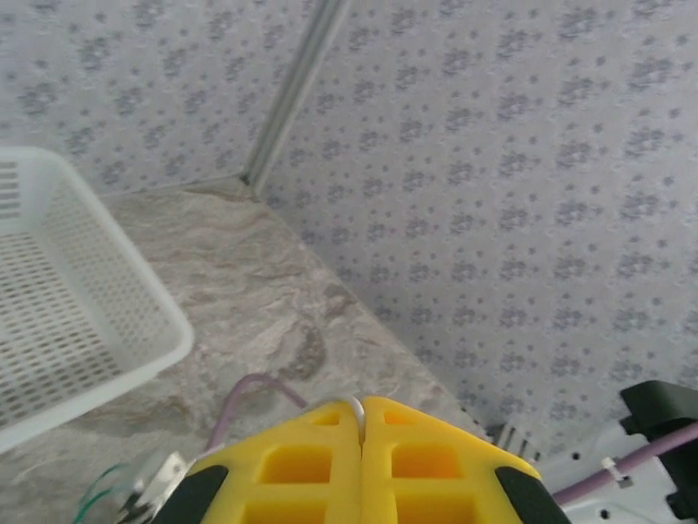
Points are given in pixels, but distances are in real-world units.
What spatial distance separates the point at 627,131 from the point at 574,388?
0.41 m

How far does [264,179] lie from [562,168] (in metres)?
0.60

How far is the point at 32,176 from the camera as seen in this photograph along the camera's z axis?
0.54m

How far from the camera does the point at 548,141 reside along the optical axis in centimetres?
63.6

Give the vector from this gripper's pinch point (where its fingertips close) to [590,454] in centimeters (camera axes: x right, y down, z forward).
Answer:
(14.7, 8.5, 17.2)

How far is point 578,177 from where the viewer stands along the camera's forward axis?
62.8 cm

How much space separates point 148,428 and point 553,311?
0.61 meters

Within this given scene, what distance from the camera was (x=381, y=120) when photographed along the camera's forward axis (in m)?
0.77

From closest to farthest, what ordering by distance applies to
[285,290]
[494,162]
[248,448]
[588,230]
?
[248,448] < [588,230] < [494,162] < [285,290]

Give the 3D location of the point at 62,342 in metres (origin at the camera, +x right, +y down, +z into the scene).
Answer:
(-0.336, 0.092, 0.488)

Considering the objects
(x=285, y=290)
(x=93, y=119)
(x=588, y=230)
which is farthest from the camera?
(x=285, y=290)

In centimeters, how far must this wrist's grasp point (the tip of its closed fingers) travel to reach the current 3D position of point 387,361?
67.2

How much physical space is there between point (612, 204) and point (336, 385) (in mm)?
487

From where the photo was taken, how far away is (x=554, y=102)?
618 millimetres

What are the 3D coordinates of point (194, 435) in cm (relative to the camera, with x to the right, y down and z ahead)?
(-18.7, 20.2, 49.9)

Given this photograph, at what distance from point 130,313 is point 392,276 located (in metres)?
0.48

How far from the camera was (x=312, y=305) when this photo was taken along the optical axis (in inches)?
29.54

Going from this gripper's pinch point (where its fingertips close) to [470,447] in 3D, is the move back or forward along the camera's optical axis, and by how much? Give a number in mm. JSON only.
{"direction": "back", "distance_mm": 24}

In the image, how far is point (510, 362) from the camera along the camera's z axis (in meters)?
0.76

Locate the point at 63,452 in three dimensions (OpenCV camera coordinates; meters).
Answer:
(-0.290, 0.190, 0.423)

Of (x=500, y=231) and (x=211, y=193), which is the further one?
(x=211, y=193)

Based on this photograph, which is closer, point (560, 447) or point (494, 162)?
point (494, 162)

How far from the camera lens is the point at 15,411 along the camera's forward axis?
1.381 ft

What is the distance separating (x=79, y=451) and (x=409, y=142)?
0.64 m

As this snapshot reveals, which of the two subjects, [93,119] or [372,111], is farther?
[372,111]

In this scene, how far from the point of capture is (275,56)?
2.480ft

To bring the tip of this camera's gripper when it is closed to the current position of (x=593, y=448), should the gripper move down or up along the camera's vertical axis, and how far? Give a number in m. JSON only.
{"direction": "down", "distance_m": 0.081}
